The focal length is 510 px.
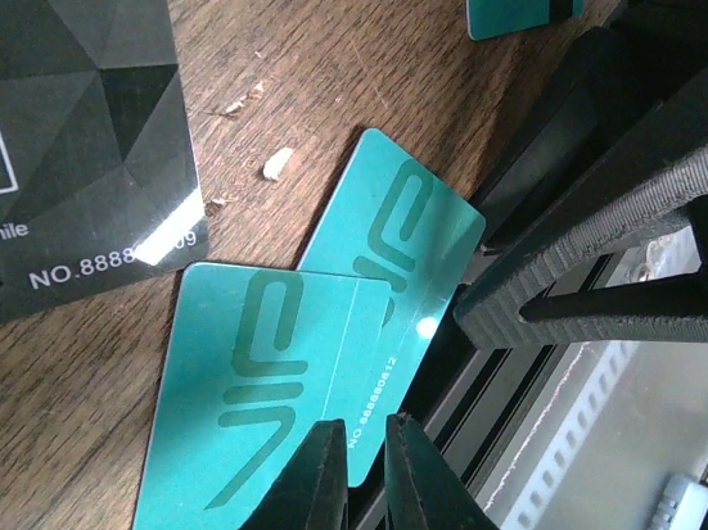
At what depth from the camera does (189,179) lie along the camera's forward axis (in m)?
0.091

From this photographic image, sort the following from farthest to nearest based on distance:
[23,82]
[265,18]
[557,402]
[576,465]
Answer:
1. [576,465]
2. [557,402]
3. [265,18]
4. [23,82]

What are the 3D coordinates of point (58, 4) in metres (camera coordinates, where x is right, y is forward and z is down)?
(-0.042, 0.072, -0.037)

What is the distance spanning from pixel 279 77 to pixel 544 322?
0.084 meters

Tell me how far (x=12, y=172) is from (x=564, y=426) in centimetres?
23.2

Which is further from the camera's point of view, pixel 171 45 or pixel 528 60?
pixel 528 60

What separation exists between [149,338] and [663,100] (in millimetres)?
139

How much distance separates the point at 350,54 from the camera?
0.107 meters

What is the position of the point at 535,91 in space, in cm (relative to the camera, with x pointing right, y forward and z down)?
(5.6, 15.4, -5.4)

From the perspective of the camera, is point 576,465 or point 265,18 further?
point 576,465

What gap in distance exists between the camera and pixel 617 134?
0.141 meters

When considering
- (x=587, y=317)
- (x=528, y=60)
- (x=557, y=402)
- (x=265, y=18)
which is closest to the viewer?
(x=265, y=18)

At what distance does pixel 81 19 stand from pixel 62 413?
0.064 metres

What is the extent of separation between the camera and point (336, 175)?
0.113 meters

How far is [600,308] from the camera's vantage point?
122mm

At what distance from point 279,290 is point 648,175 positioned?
78 mm

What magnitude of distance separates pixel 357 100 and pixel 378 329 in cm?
5.8

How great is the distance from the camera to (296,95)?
101 millimetres

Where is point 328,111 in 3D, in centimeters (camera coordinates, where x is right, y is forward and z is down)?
(-0.5, 10.7, -3.3)

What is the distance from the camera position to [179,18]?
0.273 ft

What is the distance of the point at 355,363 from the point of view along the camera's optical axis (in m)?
0.131

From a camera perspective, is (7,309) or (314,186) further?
(314,186)

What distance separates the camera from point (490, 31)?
0.133 metres
